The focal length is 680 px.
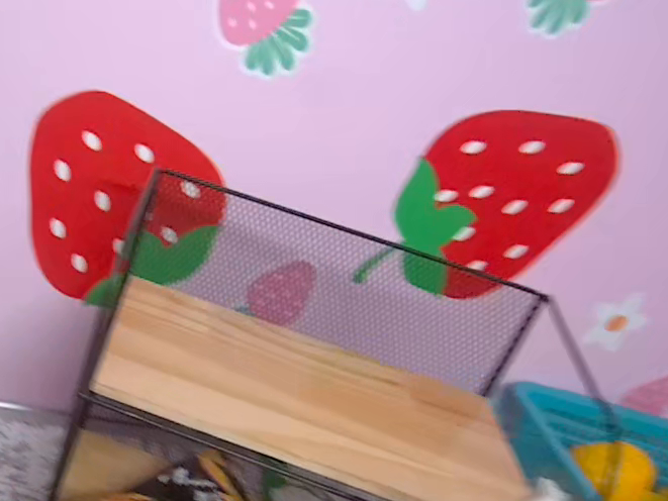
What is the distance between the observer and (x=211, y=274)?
0.624 m

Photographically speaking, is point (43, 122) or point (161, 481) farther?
point (43, 122)

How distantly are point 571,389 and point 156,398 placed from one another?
1.831 feet

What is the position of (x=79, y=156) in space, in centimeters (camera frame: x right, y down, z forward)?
(-20.0, -7.5, 53.2)

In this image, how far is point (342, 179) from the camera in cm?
63.5

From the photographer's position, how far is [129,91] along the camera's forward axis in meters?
0.530

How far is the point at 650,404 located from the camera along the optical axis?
2.931 ft

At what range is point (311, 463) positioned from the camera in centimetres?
41.6

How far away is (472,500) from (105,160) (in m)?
0.348

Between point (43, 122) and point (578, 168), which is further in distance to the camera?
point (578, 168)

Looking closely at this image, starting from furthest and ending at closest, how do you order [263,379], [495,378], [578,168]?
1. [578,168]
2. [495,378]
3. [263,379]

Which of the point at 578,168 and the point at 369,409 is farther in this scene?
the point at 578,168

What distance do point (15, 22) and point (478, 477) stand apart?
0.431m

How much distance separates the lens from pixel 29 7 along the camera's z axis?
475mm

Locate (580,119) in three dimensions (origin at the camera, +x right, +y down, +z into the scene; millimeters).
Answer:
(182, -93, 693)

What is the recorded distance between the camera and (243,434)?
0.407m

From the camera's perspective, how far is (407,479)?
0.445 m

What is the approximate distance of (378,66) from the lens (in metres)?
0.603

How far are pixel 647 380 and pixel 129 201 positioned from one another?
592mm

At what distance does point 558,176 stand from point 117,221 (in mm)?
382

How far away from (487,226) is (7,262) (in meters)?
0.432

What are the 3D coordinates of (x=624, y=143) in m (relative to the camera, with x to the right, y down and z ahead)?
(0.221, -0.076, 0.721)

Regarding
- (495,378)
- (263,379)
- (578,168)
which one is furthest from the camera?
(578,168)
